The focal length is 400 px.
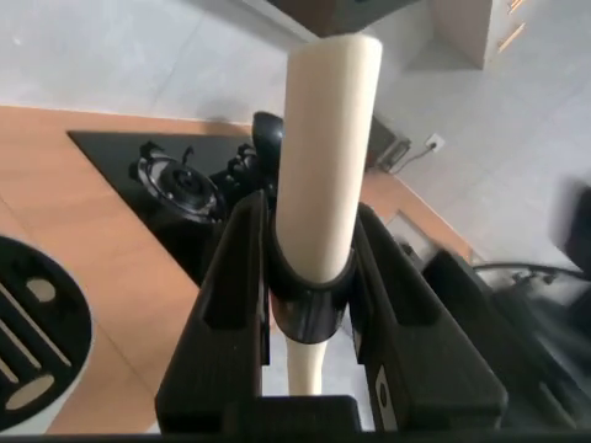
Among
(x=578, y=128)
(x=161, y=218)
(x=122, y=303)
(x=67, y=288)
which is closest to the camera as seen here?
(x=67, y=288)

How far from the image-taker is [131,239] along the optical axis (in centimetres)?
66.5

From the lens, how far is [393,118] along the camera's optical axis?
75.04 inches

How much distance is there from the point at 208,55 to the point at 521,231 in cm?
150.8

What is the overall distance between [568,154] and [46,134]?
1840 mm

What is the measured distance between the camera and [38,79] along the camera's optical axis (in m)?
0.722

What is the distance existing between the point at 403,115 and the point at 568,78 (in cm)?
63.6

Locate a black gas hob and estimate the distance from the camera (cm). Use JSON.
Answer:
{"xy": [177, 183], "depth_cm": 84.8}

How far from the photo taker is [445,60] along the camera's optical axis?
177.7 cm

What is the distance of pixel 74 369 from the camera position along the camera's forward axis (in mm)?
246

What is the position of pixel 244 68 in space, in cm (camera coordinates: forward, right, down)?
(118.3, -15.2, -45.2)

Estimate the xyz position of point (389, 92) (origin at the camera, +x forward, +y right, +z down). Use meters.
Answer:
(1.889, 0.434, -0.596)

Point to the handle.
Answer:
[325,148]

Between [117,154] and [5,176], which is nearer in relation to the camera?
[5,176]

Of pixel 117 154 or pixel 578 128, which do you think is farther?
pixel 578 128

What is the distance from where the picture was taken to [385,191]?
169.7cm

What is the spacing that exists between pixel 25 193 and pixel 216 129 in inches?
28.16

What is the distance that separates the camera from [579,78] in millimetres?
1609

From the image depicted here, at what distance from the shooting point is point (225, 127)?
1296 millimetres
